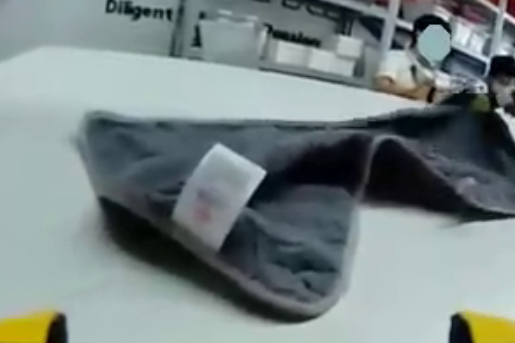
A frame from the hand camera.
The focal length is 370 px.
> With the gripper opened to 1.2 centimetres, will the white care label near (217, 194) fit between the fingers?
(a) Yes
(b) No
b
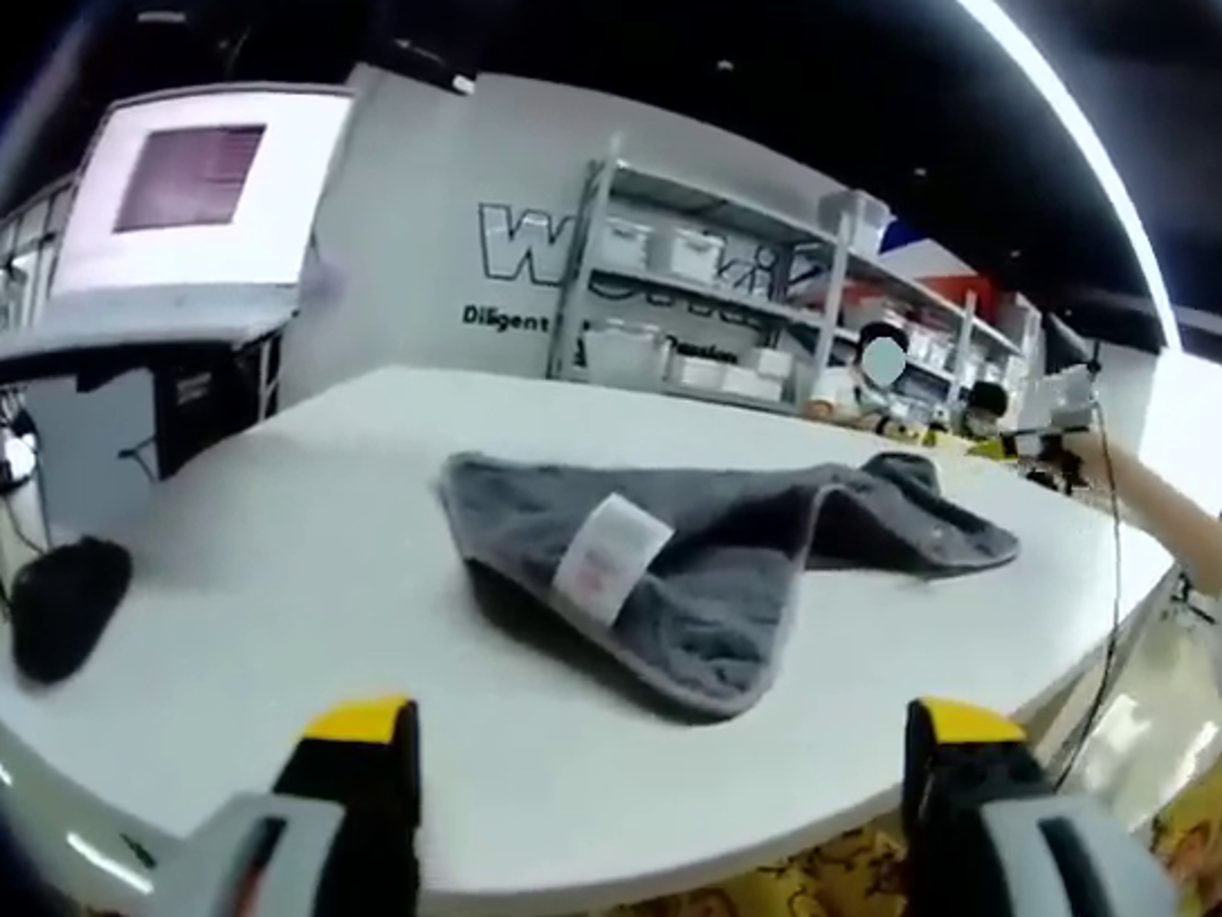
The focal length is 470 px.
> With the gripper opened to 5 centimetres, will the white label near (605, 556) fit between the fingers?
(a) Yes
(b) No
a
